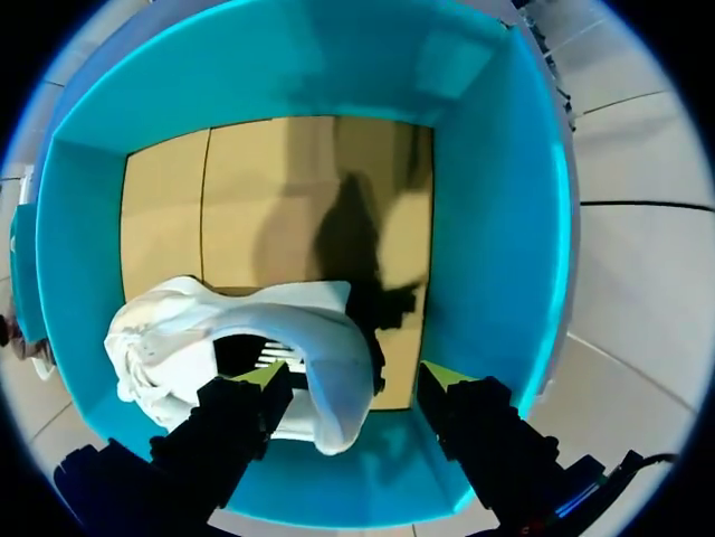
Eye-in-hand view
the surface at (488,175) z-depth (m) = 0.106
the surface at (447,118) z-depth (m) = 0.146
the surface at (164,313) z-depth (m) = 0.139
